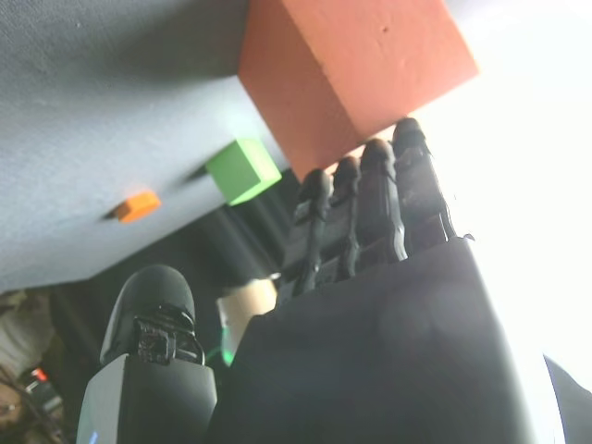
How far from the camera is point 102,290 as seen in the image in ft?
2.33

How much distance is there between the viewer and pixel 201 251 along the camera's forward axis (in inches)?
31.08

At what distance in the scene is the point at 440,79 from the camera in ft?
0.57

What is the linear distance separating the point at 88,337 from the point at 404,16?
85.7cm

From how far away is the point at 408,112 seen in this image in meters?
0.16

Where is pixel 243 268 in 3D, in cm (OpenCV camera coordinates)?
(-19.6, 8.7, 81.8)

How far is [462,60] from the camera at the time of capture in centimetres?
17.9

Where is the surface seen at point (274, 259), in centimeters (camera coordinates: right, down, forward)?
(-11.8, 6.5, 84.9)

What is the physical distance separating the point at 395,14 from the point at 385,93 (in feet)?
0.16

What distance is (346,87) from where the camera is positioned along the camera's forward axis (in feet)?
0.50

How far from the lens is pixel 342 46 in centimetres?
15.5

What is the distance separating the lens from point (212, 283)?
0.79 m

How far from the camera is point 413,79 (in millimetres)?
167

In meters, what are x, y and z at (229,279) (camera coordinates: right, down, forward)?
(-0.228, 0.115, 0.801)
